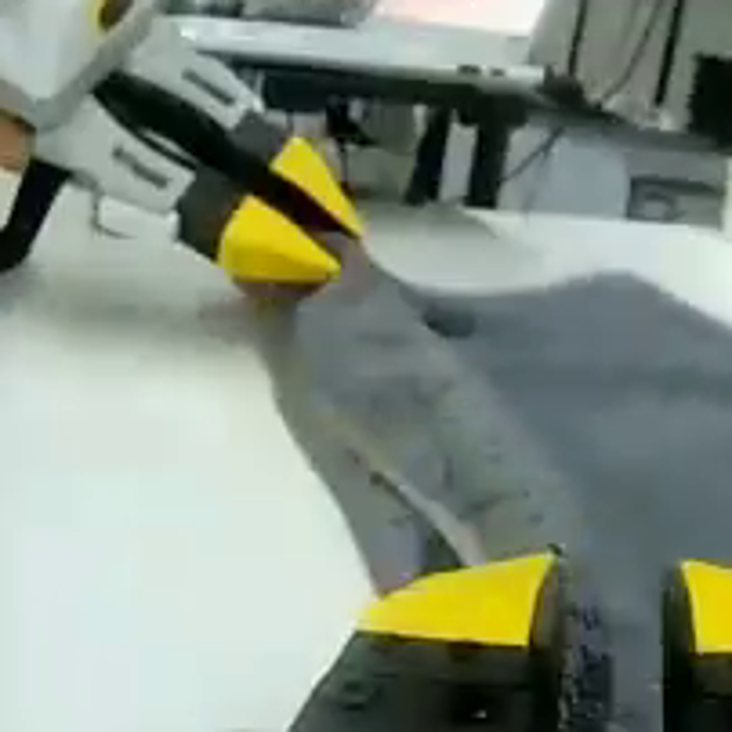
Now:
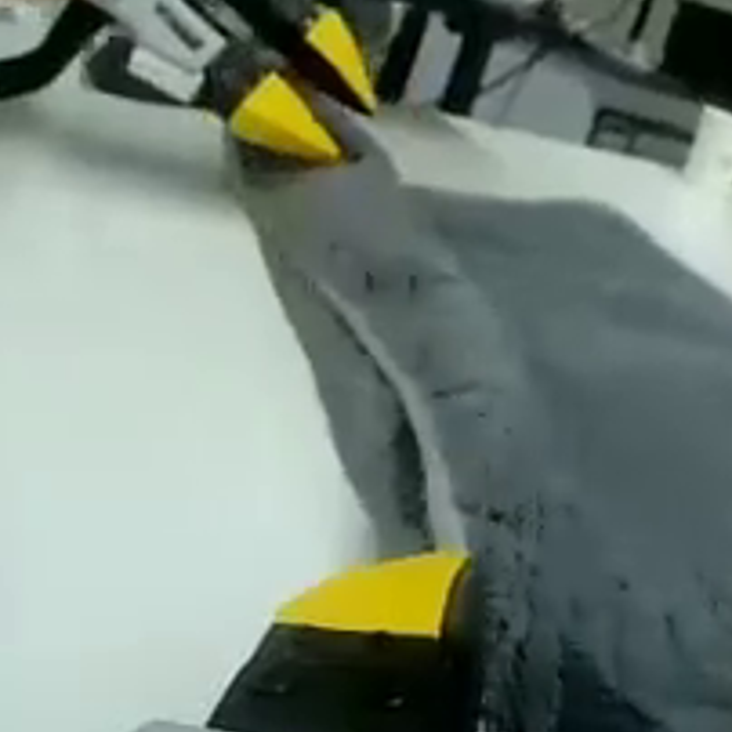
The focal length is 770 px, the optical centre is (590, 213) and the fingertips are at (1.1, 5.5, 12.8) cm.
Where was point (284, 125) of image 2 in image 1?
[275, 250]
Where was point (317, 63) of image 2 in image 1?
[287, 188]
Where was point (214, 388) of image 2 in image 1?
[226, 523]
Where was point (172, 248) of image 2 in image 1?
[180, 386]
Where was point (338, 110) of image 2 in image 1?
[323, 229]
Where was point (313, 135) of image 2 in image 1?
[310, 255]
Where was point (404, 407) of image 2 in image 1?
[432, 523]
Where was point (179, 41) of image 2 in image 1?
[146, 184]
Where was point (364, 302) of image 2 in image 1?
[379, 415]
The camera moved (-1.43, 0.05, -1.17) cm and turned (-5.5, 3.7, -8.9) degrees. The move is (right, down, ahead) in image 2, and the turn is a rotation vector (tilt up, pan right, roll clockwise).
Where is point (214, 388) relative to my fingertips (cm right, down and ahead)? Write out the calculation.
Match in image 1: (226, 523)
Lens distortion: too large to triangulate
Depth ≈ 18.9 cm
Right of the camera ≈ -10.3 cm
Down from the camera ≈ 4.8 cm
Offset = (right, down, depth) − fingertips = (-10.3, 4.8, 18.9) − (1.1, 5.5, 12.8) = (-11.4, -0.7, 6.1) cm
Between the fingers? no
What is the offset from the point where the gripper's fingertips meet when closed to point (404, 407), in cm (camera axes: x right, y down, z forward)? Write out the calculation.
Match in image 1: (432, 523)
Lens distortion: too large to triangulate
Depth ≈ 20.1 cm
Right of the camera ≈ -5.1 cm
Down from the camera ≈ 5.3 cm
Offset = (right, down, depth) − fingertips = (-5.1, 5.3, 20.1) − (1.1, 5.5, 12.8) = (-6.2, -0.2, 7.3) cm
Between the fingers? no
